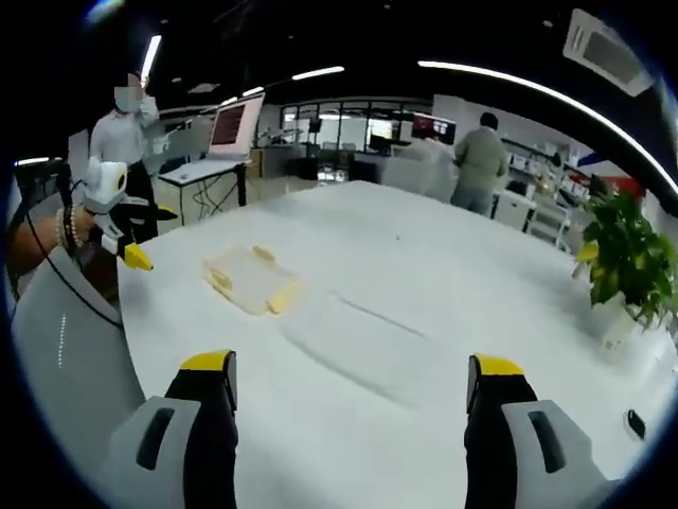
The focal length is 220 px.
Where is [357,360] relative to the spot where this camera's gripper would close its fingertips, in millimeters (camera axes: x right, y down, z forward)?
(0, 66, 121)

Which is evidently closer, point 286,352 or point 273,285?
point 286,352

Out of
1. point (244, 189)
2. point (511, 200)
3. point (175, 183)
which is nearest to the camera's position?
point (175, 183)

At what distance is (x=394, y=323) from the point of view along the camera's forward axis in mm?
306

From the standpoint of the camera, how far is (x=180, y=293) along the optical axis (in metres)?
0.299

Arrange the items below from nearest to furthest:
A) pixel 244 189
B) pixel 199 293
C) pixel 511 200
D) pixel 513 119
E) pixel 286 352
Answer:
1. pixel 286 352
2. pixel 199 293
3. pixel 244 189
4. pixel 511 200
5. pixel 513 119

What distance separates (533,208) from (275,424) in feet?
10.667

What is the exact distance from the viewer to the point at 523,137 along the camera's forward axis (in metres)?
3.647

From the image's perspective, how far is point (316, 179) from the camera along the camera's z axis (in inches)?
198.28

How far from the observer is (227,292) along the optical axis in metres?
0.308

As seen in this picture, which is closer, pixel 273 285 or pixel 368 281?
pixel 273 285

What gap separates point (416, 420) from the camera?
18.0 cm

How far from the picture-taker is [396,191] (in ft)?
3.663

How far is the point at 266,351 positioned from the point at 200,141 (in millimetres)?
6336

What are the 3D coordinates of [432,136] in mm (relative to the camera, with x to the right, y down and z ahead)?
(1296, -1867, 2909)

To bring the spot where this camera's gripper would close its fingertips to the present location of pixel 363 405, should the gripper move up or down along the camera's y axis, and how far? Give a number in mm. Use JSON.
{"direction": "down", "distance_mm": 97}

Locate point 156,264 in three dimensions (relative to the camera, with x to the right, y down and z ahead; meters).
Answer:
(-0.414, 0.014, 0.353)

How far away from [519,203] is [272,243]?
9.933 ft

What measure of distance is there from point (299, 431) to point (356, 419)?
0.058 m

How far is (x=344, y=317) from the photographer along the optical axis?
0.310 m

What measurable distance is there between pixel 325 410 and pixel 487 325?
28.4cm

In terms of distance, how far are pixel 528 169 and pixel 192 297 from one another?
20.694ft

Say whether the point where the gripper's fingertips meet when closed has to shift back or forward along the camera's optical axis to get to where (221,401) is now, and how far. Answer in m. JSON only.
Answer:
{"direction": "back", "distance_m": 0.064}

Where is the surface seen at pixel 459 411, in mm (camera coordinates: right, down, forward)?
(124, 171, 184)

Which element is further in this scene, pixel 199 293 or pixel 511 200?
pixel 511 200

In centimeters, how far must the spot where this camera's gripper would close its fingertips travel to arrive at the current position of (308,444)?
12.8

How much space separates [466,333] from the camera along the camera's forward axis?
0.961ft
